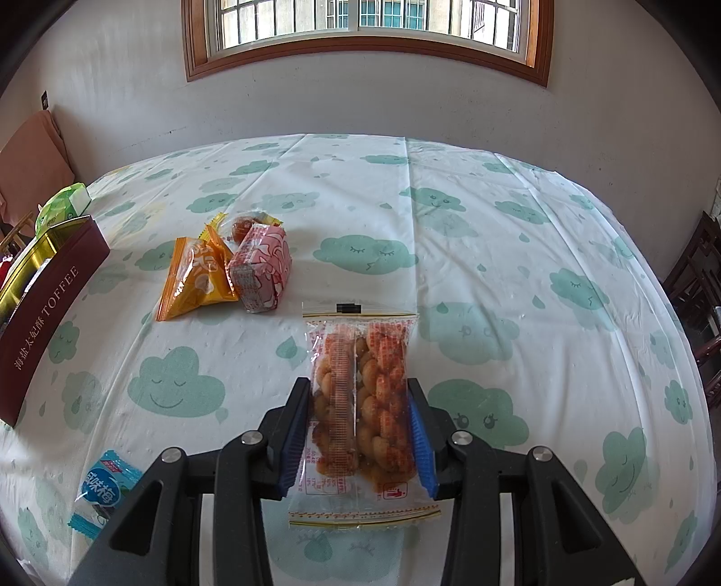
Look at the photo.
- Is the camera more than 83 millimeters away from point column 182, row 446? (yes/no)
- yes
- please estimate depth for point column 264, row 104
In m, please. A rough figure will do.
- roughly 0.89 meters
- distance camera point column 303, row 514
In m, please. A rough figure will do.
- roughly 0.09 meters
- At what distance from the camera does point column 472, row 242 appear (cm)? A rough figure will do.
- roughly 21 centimeters
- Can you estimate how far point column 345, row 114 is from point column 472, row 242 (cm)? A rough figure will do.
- roughly 101 centimeters
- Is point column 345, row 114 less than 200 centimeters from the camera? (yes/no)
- yes
